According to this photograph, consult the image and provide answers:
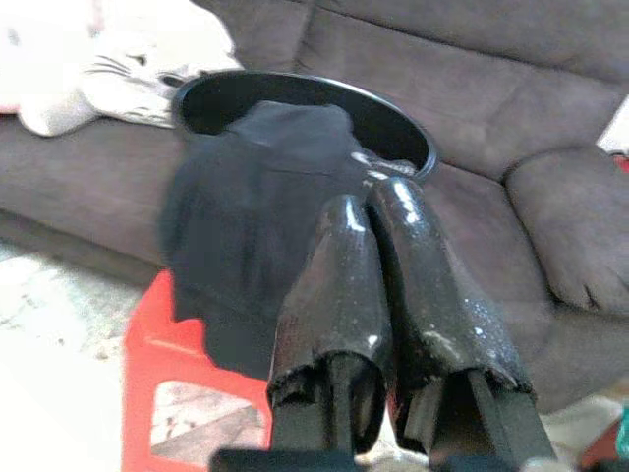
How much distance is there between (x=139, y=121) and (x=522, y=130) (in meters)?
0.979

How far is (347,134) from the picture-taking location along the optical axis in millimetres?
378

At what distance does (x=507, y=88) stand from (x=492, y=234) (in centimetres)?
44.4

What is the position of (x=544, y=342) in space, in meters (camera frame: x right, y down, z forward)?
(0.478, 0.234, 0.818)

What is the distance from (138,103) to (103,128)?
0.097 metres

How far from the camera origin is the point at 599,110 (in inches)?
41.69

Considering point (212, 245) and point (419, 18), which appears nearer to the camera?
point (212, 245)

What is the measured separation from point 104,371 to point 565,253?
1033 millimetres

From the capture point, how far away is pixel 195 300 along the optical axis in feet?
1.165

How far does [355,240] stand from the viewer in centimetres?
6.9

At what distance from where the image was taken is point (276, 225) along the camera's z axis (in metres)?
0.318

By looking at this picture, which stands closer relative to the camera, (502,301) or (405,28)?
(502,301)

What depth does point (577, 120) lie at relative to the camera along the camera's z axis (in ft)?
3.488

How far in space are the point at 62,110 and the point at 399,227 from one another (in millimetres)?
957

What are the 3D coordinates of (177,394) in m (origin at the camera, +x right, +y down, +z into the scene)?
(-0.310, 0.375, 0.901)

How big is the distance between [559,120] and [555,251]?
1.471 feet

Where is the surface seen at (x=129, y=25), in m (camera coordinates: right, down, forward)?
(-0.393, -0.436, 0.846)

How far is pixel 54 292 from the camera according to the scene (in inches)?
41.26

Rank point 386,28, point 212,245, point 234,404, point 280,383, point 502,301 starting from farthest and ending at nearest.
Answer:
point 386,28, point 234,404, point 502,301, point 212,245, point 280,383

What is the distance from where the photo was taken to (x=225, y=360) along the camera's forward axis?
389mm

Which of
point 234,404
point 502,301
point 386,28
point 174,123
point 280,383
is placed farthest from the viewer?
point 386,28

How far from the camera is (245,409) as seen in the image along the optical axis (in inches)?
35.86

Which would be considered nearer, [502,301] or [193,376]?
[193,376]
